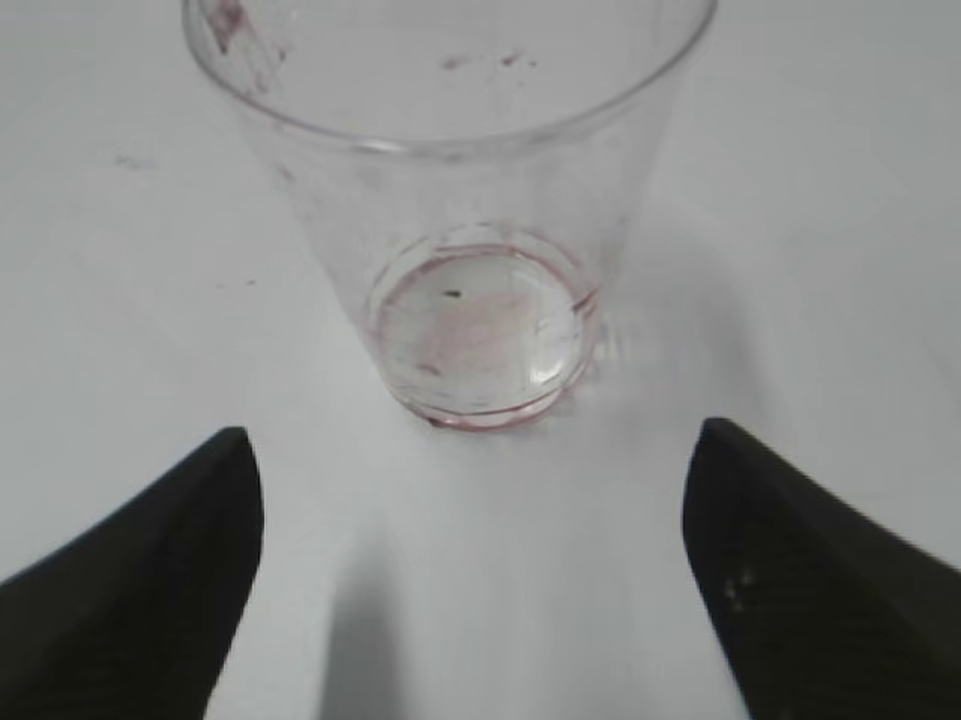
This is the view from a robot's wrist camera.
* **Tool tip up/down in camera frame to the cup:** up
